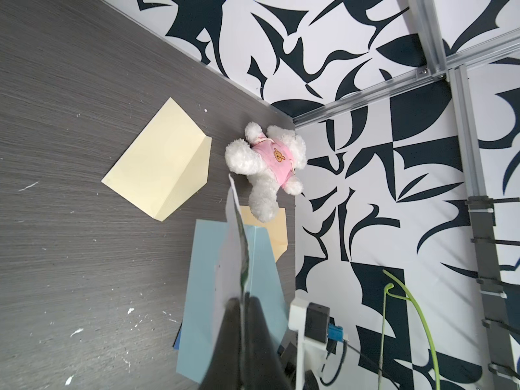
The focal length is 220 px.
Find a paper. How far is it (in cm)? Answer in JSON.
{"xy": [159, 172], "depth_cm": 43.5}
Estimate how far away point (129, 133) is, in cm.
40.7
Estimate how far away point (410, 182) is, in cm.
59.4
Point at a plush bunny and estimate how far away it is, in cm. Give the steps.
Position in the image: (269, 160)
Endpoints: (243, 139), (294, 194)
Span in the image = √((294 − 243)² + (194 − 139)²) = 75 px
Actual span ≈ 20.3 cm
Distance from the camera = focal length × actual span / span in the image = 220 × 20.3 / 75 = 59.5 cm
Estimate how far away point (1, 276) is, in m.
0.28
